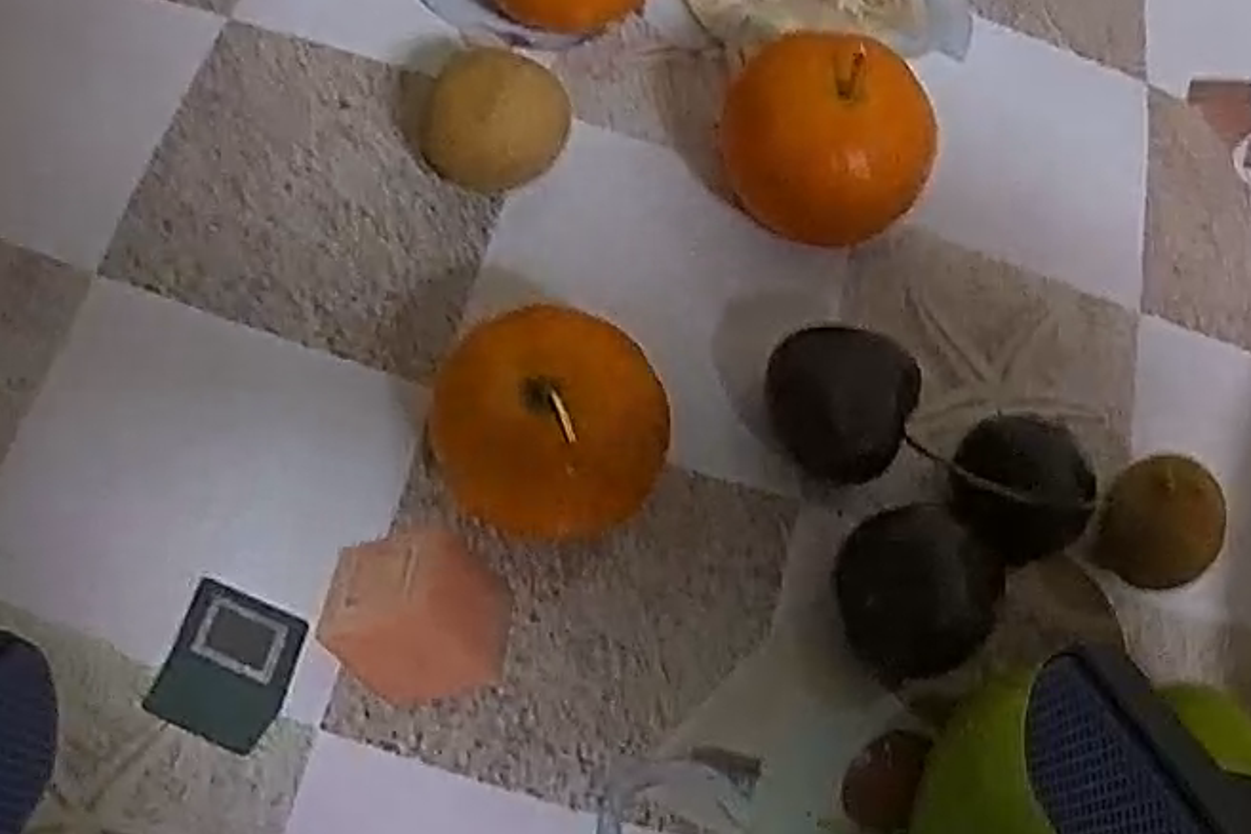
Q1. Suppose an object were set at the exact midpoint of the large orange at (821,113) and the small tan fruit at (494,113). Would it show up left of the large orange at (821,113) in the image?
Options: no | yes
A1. yes

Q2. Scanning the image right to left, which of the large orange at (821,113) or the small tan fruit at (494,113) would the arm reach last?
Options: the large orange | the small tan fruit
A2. the small tan fruit

